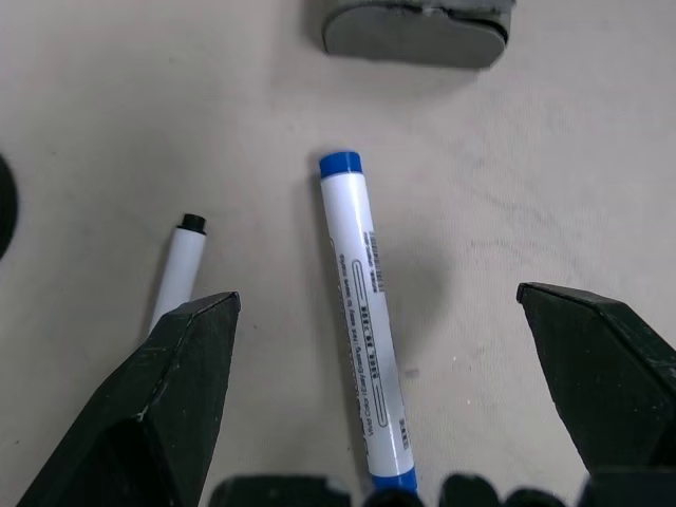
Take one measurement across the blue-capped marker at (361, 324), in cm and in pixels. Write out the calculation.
Physical size ≈ 1.2 cm
Edge pixels: (347, 327), (388, 320)
Size in the image = sqrt((388 - 347)^2 + (327 - 320)^2) = 42 px
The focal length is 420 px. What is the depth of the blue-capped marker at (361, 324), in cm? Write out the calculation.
Depth = focal length * physical size / size in the image = 420 * 1.2 / 42 = 12.0 cm
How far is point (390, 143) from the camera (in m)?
0.137
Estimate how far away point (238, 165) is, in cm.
13.4
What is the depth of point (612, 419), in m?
0.070
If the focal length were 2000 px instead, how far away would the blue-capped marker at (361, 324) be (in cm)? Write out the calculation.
Depth = focal length * physical size / size in the image = 2000 * 1.2 / 42 = 57.1 cm
